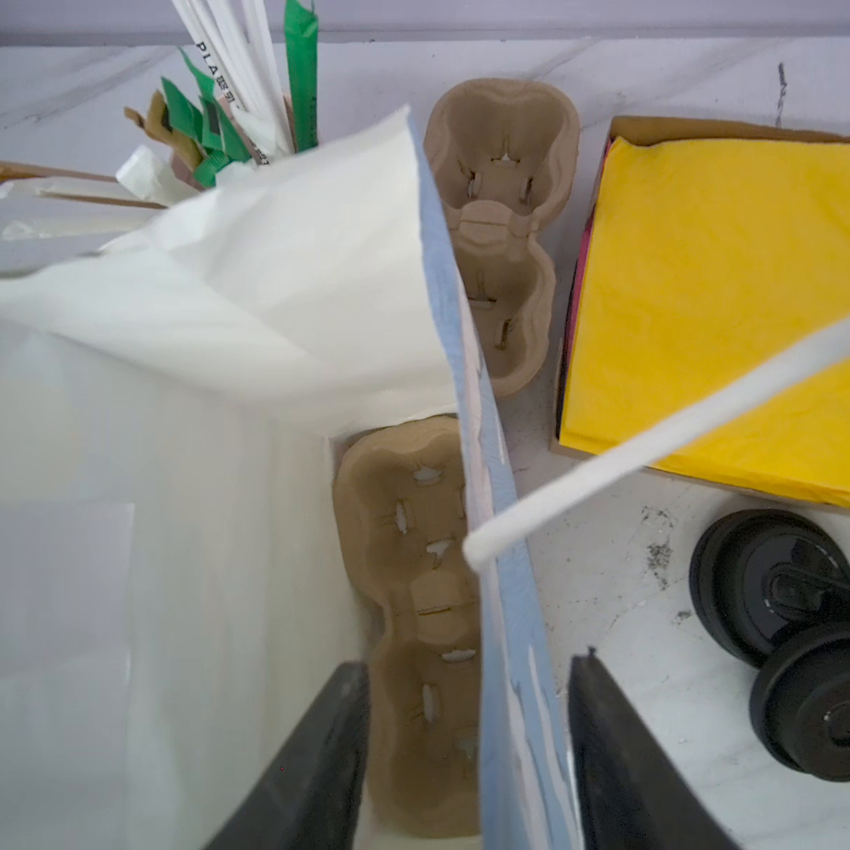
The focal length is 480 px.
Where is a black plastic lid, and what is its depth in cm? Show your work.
Location: (773, 582)
Opposite edges: (696, 611), (838, 548)
Apparent size = √((838 − 696)² + (611 − 548)²) = 155 px
Real size ≈ 8.7 cm
Distance = focal length × real size ÷ apparent size = 480 × 8.7 ÷ 155 = 26.9 cm
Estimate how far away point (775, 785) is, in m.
0.283
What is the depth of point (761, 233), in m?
0.291
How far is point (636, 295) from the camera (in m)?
0.294
